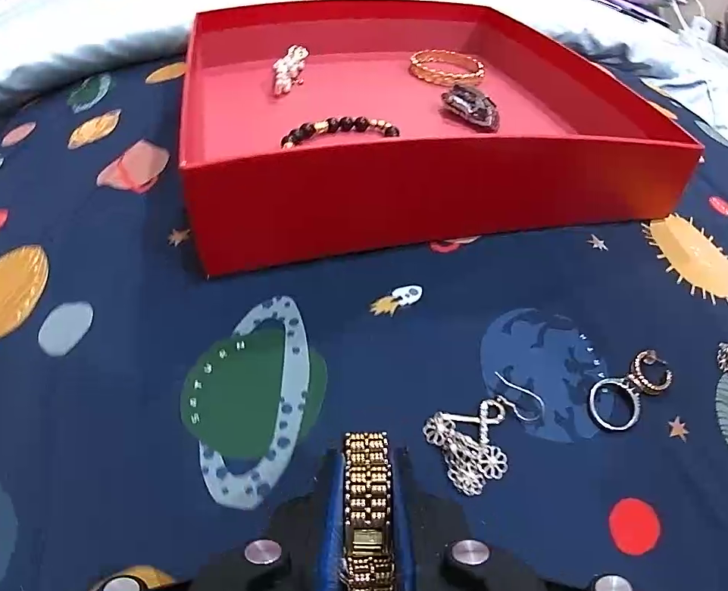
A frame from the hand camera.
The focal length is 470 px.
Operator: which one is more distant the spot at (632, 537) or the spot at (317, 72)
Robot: spot at (317, 72)
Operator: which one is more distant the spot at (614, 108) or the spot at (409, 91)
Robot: spot at (409, 91)
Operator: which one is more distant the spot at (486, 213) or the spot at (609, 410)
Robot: spot at (486, 213)
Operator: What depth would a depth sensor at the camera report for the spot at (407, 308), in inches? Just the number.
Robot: 6.5
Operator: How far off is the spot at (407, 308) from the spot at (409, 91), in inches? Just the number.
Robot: 7.5
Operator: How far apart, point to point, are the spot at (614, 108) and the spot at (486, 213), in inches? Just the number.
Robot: 5.7
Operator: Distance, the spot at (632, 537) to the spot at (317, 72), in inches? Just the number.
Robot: 12.9
